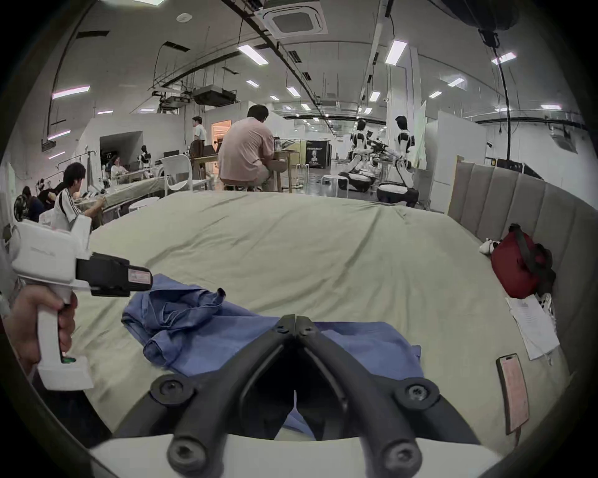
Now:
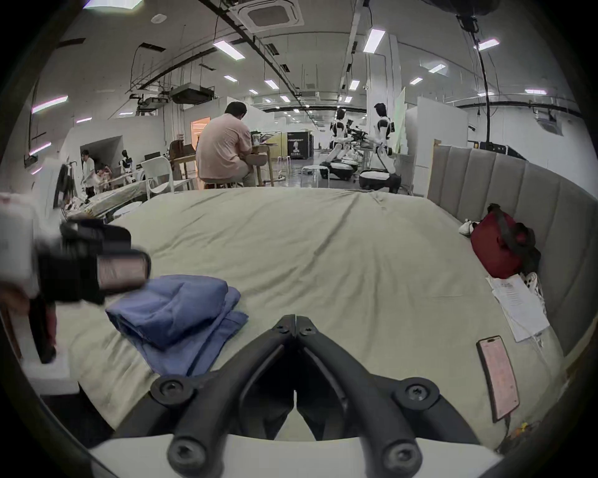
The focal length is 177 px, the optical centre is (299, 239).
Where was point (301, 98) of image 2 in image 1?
[321, 107]
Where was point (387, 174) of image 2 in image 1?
[405, 188]
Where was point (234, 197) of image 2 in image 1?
[256, 200]
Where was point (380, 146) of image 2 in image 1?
[400, 159]
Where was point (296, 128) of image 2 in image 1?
[316, 137]
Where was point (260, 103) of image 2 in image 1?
[281, 110]
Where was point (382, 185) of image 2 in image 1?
[400, 199]
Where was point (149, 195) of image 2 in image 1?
[167, 192]
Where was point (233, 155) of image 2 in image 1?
[256, 158]
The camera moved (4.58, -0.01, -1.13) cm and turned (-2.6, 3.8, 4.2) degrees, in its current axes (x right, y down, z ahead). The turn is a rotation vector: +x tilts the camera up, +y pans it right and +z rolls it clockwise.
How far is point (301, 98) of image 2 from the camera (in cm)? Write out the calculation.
In image 1: (321, 107)
Lens distortion: too large to triangulate
Depth ≈ 625.3 cm
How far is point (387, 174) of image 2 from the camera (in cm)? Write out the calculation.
In image 1: (405, 188)
Lens distortion: too large to triangulate
Depth ≈ 253.5 cm
